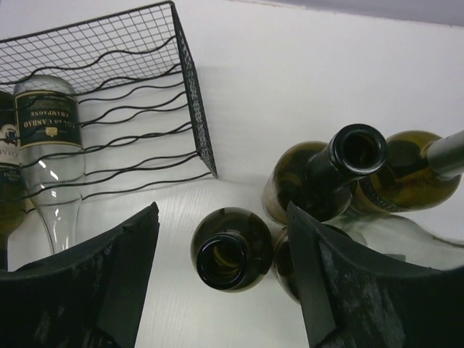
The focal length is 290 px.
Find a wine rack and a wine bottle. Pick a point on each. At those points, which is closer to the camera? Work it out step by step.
Wine rack: at (134, 64), depth ≈ 48.9 cm
Wine bottle: at (419, 177), depth ≈ 23.1 cm
Compare the depths: 23.1 < 48.9
Closer: wine bottle
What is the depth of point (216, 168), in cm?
45.2
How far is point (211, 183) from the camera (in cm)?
44.7
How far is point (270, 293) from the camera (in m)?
0.412
